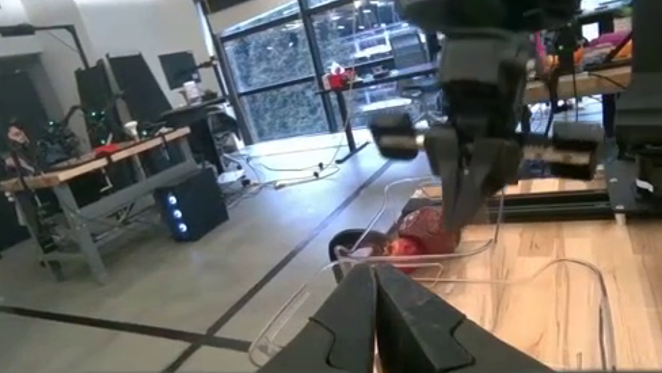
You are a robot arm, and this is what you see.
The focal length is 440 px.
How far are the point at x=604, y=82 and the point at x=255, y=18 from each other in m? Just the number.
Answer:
4.41
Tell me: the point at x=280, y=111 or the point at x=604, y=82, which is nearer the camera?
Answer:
point at x=604, y=82
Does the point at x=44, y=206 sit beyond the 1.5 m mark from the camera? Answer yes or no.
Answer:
yes
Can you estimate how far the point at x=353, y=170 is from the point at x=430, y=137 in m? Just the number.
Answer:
3.86
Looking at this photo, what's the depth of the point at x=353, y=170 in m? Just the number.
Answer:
4.21
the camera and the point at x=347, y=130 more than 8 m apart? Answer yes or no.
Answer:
no
